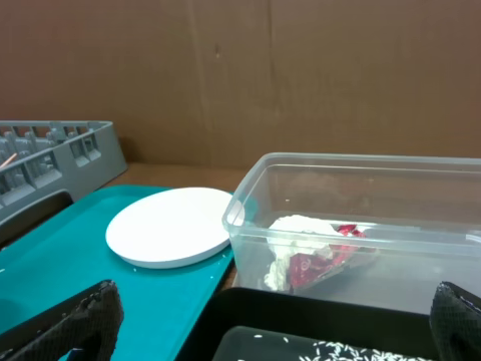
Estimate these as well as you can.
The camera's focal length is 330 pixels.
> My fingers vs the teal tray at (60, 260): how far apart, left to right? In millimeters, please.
278 to the left
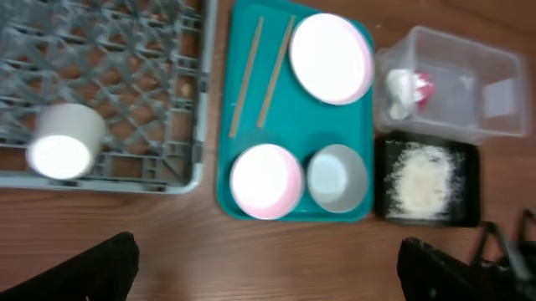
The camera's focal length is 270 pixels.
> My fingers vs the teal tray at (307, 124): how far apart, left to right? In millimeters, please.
74 to the right
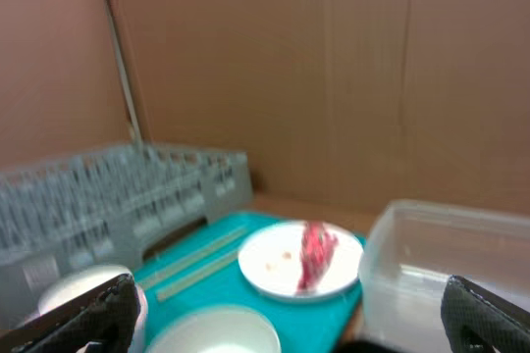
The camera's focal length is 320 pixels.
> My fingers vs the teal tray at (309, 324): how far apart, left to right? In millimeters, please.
23 to the right
